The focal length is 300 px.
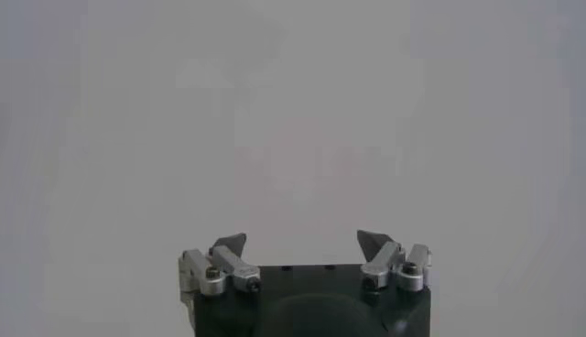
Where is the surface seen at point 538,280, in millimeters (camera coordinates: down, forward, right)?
(144, 402, 329)

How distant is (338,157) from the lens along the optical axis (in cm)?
40.5

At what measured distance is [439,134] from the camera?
410mm

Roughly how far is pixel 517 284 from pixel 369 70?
35.2cm

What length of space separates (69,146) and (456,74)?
583 mm

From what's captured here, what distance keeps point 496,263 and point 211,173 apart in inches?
16.20

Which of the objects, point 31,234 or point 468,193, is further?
point 31,234

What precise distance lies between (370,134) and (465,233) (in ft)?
0.609

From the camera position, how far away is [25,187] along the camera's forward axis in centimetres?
46.2

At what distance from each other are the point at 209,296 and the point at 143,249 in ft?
1.158

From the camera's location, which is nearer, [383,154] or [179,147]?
[383,154]

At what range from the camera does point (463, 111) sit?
41.3 centimetres

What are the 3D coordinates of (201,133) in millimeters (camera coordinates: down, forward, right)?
(-60, 447, -138)

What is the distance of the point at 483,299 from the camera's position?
398mm

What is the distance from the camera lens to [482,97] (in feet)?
1.364

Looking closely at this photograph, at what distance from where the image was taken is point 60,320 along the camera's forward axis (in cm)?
44.9

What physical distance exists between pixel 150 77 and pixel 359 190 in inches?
13.98

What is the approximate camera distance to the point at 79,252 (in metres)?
0.454

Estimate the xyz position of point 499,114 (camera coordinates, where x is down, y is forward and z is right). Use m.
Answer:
(-0.083, 0.416, 0.284)

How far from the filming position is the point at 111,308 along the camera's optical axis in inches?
16.99

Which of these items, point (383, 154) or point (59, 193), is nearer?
point (383, 154)
